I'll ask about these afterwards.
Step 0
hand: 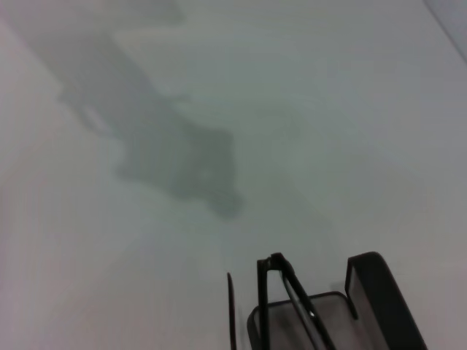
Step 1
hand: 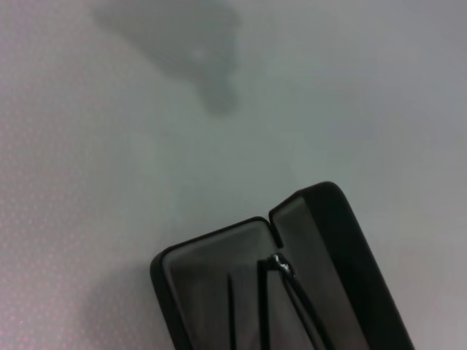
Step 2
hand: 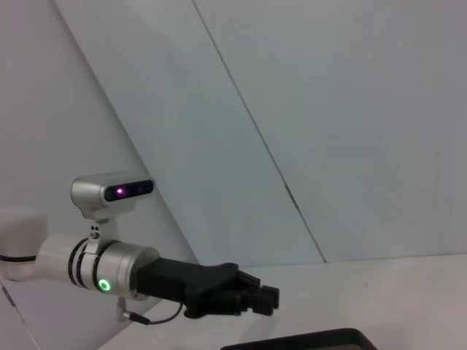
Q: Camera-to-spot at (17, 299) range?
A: 0.870 m
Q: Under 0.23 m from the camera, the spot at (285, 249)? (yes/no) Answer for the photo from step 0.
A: no
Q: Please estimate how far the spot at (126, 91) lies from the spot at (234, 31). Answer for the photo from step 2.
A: 0.372 m
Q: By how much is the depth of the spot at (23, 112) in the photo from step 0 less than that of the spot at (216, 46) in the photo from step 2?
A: 0.425 m
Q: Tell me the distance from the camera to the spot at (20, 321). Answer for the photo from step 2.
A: 0.878 m
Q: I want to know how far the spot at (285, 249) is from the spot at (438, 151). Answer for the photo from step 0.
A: 0.179 m
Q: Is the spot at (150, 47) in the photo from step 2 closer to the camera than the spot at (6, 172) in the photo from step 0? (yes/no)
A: no
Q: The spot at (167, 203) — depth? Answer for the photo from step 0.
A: 0.288 m
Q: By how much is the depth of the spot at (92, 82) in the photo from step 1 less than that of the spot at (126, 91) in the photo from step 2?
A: 0.755 m
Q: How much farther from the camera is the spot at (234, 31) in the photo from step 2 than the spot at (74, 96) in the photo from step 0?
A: 0.370 m
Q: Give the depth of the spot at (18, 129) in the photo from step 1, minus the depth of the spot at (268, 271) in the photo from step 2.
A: -0.672 m
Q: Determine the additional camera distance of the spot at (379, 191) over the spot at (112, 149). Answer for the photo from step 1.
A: 0.099 m
